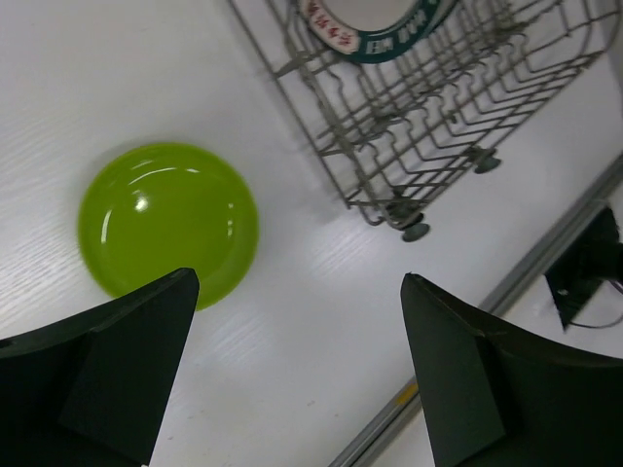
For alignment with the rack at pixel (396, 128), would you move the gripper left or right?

right

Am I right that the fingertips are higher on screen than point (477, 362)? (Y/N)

Y

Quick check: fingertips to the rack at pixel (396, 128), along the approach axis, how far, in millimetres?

297

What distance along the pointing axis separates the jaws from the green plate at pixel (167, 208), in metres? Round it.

0.15

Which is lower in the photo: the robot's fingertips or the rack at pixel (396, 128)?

the robot's fingertips

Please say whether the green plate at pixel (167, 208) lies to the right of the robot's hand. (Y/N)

N

